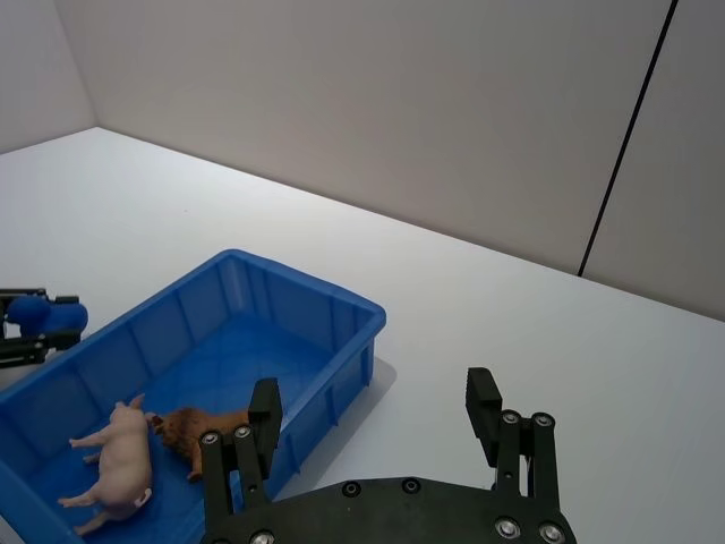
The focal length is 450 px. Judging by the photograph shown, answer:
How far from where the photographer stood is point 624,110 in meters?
0.404

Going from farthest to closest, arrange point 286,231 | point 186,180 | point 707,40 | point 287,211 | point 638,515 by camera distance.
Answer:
point 186,180 → point 287,211 → point 286,231 → point 707,40 → point 638,515

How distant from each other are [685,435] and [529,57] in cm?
35.5

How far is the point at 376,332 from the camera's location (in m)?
0.340

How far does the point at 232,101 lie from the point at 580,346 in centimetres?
58.5

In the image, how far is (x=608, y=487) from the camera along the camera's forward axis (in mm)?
309

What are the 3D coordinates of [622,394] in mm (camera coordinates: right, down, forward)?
(221, 103, 372)

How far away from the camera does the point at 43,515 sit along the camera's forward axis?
0.755 ft

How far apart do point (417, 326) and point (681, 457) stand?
23.0 cm

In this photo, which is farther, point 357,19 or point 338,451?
point 357,19

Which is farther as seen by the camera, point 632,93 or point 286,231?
point 286,231

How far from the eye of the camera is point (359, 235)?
1.895 feet

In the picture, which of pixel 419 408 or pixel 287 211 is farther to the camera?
pixel 287 211

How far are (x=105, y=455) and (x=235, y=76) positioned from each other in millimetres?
544

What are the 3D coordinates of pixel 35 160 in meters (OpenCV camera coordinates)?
(-0.576, -0.199, 0.783)

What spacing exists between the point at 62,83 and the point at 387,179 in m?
0.695

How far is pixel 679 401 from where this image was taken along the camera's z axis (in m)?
0.365

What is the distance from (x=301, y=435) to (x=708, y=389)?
342 mm

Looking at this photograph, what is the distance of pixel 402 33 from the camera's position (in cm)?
48.4

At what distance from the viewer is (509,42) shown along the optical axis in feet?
1.409

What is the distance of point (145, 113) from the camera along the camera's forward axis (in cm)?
83.0

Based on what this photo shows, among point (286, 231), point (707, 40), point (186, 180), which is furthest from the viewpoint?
point (186, 180)

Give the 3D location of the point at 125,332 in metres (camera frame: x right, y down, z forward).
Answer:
(-0.185, 0.047, 0.349)
